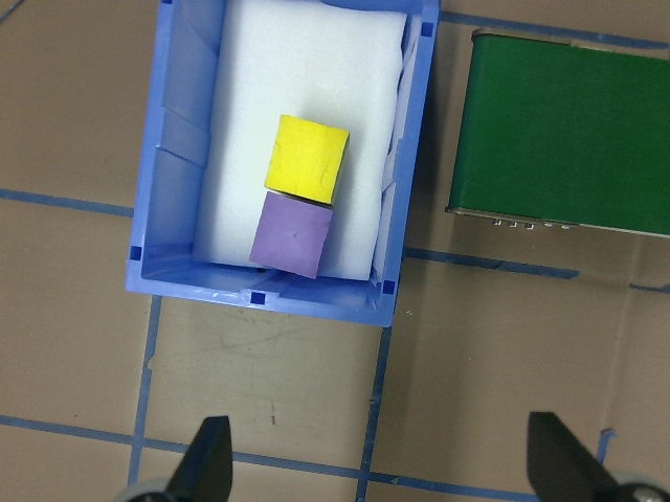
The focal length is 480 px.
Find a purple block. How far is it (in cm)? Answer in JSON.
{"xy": [291, 230], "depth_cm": 40.6}
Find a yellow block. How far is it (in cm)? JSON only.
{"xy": [308, 152], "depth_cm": 40.5}
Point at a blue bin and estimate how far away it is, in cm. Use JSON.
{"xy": [163, 269], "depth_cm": 40.0}
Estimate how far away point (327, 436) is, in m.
0.503
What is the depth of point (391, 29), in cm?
45.3
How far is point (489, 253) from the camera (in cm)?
48.9
